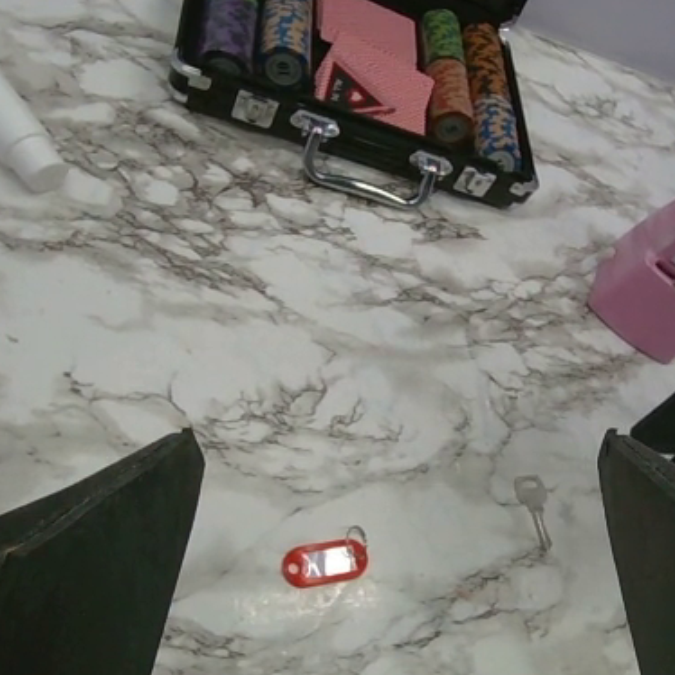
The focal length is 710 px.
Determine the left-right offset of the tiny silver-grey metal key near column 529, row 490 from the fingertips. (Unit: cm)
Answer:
Roughly 7.5 centimeters right.
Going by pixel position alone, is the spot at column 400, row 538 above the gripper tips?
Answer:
No.
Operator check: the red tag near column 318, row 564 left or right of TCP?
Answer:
Hmm, left.
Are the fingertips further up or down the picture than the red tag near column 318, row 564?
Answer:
In the picture, the fingertips appear further up.
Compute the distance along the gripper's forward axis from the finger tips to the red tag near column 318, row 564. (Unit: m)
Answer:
Estimated 0.084 meters.
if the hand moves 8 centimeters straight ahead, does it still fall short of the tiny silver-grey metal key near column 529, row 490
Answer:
yes
